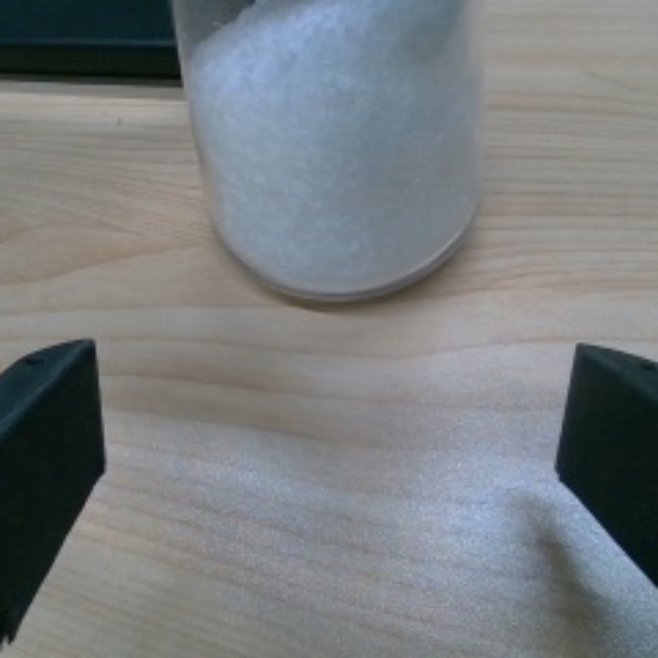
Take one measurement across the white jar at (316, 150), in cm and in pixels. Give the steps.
True size ≈ 6.9 cm
Opposite edges: (198, 150), (478, 150)
Apparent size = 478 - 198 = 280 px
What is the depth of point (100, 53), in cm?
24.7
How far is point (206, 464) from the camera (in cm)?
14.2
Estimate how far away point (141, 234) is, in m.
0.195
